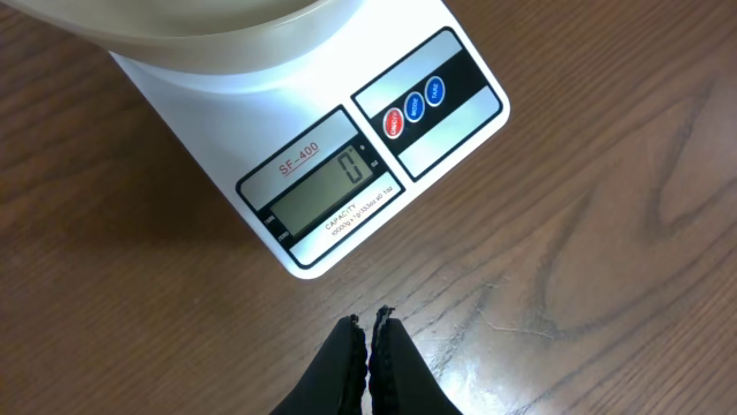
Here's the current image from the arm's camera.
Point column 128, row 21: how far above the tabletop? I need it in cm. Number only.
4.8

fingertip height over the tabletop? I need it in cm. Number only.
11.1

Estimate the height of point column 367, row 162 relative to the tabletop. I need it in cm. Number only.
1.8

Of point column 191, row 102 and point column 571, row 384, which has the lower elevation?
point column 571, row 384

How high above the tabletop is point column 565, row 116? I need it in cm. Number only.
0.0

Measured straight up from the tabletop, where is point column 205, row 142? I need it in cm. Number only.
2.3

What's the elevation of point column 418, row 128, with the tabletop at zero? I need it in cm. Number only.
1.8

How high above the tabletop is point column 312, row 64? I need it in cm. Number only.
2.3

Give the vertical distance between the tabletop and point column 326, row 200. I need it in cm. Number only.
1.8

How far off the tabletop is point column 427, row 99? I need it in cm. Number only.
1.9

